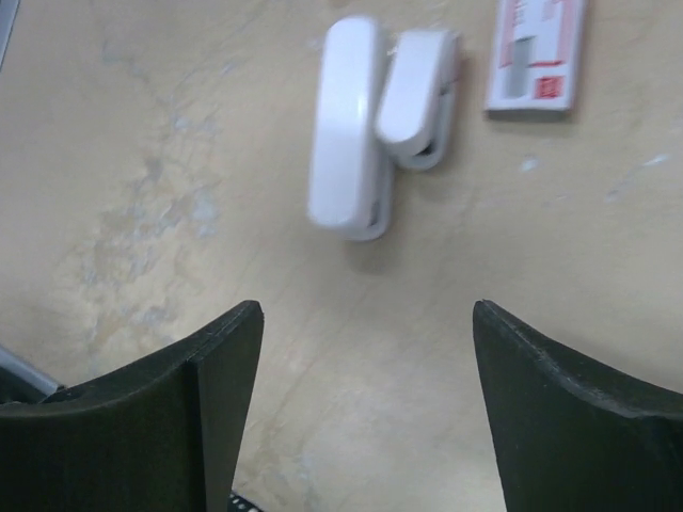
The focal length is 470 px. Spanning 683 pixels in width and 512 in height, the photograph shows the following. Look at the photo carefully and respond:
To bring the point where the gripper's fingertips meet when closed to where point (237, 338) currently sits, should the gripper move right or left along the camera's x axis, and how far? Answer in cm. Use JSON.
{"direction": "left", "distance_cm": 3.6}

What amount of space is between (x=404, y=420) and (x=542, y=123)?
163 mm

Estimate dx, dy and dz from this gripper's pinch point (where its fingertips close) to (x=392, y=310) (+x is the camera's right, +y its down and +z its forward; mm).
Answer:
(19, 11, 92)

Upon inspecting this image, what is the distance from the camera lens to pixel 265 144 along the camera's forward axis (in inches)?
11.02

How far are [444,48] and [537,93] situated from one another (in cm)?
4.7

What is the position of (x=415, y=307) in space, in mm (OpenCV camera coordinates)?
(38, 27, 236)

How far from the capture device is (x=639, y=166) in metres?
0.20

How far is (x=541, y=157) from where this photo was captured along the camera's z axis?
216 mm

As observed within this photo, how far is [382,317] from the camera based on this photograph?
0.24m

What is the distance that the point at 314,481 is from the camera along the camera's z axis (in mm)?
253

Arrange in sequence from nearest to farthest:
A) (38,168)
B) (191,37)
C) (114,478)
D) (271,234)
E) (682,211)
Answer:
(114,478) < (682,211) < (271,234) < (191,37) < (38,168)

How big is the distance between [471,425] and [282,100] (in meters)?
0.21

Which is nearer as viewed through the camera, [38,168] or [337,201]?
[337,201]

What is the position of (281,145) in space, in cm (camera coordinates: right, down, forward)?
(-3.5, -6.5, 27.5)

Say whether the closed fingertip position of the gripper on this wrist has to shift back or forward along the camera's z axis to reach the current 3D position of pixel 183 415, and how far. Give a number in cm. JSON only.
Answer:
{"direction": "back", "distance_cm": 5.9}

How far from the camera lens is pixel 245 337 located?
0.13m

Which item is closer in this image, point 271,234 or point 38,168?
point 271,234

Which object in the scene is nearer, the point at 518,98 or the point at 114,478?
the point at 114,478

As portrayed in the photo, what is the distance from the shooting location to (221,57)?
298 millimetres

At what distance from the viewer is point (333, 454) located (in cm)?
25.0

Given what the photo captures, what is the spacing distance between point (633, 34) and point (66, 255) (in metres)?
0.37

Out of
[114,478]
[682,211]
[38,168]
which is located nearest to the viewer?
[114,478]

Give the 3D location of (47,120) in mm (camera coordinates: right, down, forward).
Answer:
(-220, -102, 361)

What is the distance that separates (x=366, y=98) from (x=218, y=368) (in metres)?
0.15

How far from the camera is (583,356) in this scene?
0.09m

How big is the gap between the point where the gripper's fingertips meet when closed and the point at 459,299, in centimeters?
9.4

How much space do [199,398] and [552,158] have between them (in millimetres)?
191
